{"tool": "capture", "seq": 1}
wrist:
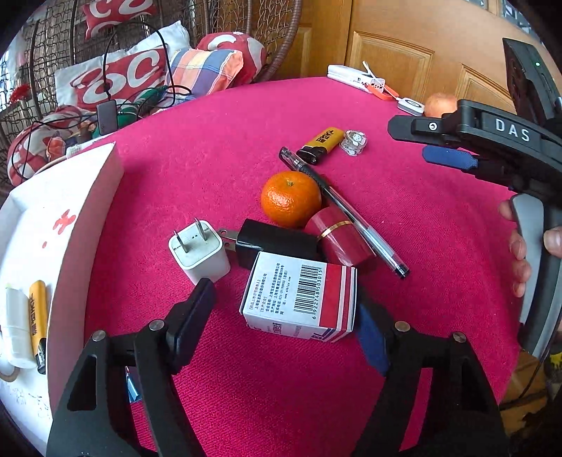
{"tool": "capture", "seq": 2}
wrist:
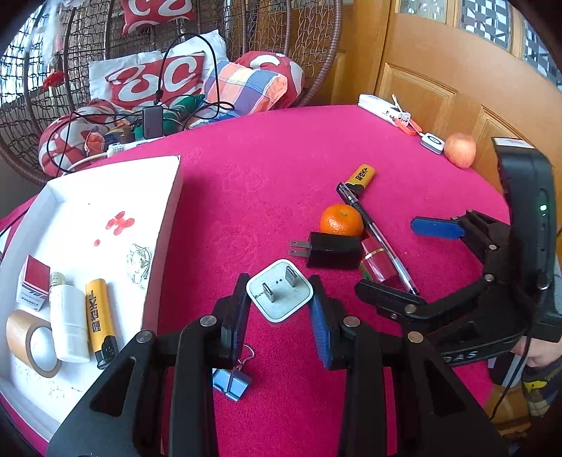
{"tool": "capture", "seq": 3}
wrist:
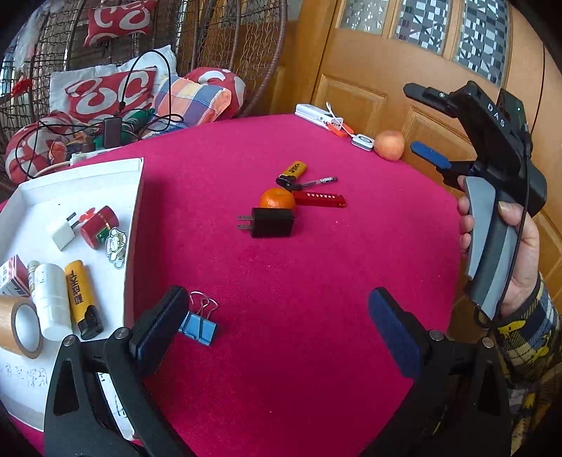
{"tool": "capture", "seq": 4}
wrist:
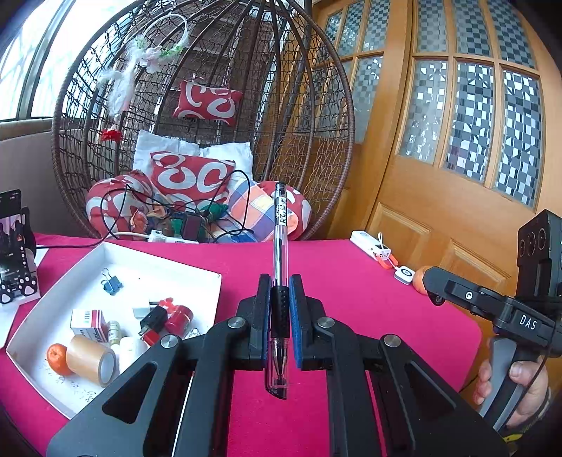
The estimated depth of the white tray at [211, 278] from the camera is fourteen inches.
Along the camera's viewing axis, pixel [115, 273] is twelve inches out.
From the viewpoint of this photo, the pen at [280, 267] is five inches away.
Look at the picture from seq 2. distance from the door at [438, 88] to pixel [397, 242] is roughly twenty inches
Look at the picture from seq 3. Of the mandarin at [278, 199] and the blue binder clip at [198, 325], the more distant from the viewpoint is the mandarin.
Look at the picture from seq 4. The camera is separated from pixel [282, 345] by four inches.
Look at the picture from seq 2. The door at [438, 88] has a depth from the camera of fourteen inches.
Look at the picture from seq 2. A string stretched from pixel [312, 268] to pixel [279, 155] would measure seven inches.
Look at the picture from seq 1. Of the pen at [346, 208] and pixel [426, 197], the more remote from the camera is pixel [426, 197].
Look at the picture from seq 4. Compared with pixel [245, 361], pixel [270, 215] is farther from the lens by twenty-three inches.
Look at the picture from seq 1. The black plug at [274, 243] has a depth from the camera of four inches.
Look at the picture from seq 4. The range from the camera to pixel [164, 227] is nineteen inches.
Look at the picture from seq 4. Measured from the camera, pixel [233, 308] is fourteen inches away.
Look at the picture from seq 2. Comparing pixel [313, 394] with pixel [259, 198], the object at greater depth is pixel [259, 198].
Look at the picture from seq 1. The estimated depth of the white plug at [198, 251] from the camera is four inches.
